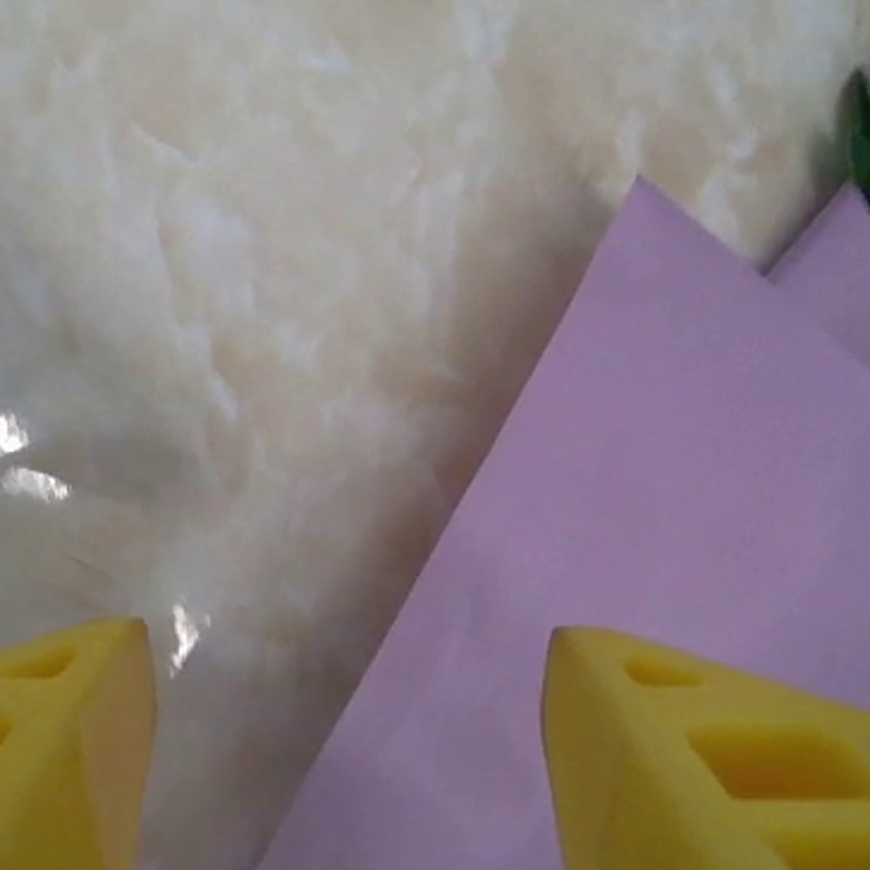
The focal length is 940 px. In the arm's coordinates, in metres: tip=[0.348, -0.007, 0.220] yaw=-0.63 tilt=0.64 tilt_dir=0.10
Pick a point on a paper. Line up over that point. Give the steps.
Paper: pixel (854, 581)
Spot straight below the gripper: (5, 411)
Error right in the picture ≈ 0.308 m
Error up in the picture ≈ -0.079 m
Picture right, in the arm's axes = (cos(yaw), sin(yaw)) = (cos(-0.63), sin(-0.63)) = (0.808, -0.589)
Picture up, in the arm's axes = (-sin(yaw), cos(yaw)) = (0.589, 0.808)
Move = error right × picture right + error up × picture up = 0.308 × (0.808, -0.589) + (-0.079) × (0.589, 0.808) = (0.202, -0.245) m
New position = tip + move = (0.348, -0.007) + (0.202, -0.245) = (0.550, -0.252) m
Distance to move = √(0.202² + (-0.245)²) = 0.318 m
Lined up before the move (within 0.02 m)? 0.318 ≥ 0.02, so no
